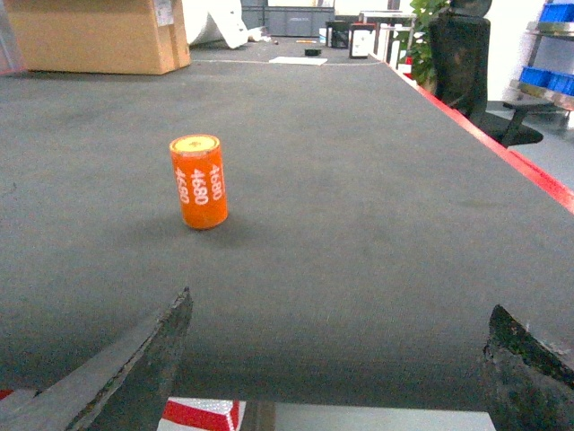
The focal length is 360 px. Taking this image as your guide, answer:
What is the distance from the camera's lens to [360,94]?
92.6cm

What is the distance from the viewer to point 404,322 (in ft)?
0.884

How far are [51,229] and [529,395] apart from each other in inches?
16.01

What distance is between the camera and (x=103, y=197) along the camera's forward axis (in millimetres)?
415

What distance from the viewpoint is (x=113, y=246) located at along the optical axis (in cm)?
33.4

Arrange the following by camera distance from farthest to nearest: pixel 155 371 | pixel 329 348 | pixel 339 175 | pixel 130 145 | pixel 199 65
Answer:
pixel 199 65, pixel 130 145, pixel 339 175, pixel 329 348, pixel 155 371

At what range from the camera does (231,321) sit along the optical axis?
26.9 cm

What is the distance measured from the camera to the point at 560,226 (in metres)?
0.378

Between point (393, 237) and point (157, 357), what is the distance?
30.7 centimetres

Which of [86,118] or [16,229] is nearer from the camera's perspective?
[16,229]

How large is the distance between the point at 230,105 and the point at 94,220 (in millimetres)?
519

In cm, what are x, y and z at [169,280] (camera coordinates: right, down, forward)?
(-10.2, 4.7, 29.7)

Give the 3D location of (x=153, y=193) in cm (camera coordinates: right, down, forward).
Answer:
(-16.4, -3.6, 42.5)

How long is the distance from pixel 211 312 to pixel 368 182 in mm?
276

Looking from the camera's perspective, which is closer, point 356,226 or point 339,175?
point 356,226

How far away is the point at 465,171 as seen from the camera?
0.502 meters

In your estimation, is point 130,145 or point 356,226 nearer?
point 356,226

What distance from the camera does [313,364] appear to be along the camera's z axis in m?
0.261

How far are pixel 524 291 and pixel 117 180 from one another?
459 millimetres

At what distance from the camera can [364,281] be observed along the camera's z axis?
0.979 feet

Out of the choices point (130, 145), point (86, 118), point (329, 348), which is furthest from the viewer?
point (86, 118)

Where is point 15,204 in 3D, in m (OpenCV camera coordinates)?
(-0.310, -0.022, 0.401)

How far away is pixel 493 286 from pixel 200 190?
0.268 m
